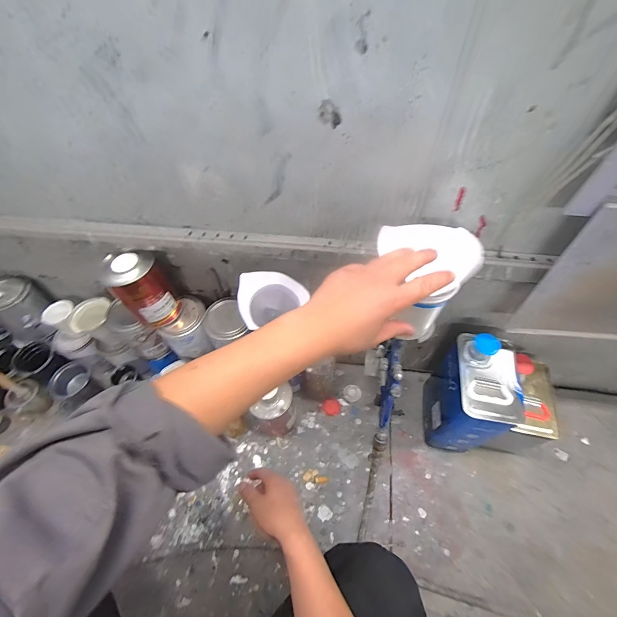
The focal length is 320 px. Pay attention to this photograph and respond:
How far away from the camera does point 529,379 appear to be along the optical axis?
688 millimetres

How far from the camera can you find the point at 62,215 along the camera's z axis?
1.901 feet

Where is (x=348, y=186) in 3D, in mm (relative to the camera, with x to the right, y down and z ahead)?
(58, -177, 461)

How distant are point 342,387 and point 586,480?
58.4cm

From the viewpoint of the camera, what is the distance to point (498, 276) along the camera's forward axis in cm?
51.5

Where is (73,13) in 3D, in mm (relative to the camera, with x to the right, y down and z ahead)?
(-254, -319, 344)

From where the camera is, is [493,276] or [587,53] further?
[493,276]

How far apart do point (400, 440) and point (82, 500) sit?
0.72m

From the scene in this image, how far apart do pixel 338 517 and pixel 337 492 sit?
1.92 inches

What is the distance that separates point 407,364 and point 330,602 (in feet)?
1.96

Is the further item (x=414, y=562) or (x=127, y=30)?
(x=414, y=562)

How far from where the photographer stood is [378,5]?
302 mm

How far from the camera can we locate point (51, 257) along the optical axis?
2.400 feet

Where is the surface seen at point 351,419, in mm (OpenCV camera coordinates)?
(110, 282, 809)

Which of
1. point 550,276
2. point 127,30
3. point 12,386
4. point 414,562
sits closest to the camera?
point 127,30

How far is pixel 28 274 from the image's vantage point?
0.77m

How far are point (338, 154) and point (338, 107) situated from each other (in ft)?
0.19

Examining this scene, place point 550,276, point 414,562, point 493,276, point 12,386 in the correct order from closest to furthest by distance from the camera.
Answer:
point 550,276 → point 493,276 → point 414,562 → point 12,386

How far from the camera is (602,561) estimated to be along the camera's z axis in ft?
2.09

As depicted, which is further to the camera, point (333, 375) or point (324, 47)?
point (333, 375)

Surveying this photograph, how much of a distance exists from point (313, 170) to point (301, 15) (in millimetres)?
162

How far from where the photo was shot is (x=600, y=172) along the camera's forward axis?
35.3 cm

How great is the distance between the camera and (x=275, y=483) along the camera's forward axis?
1.603ft
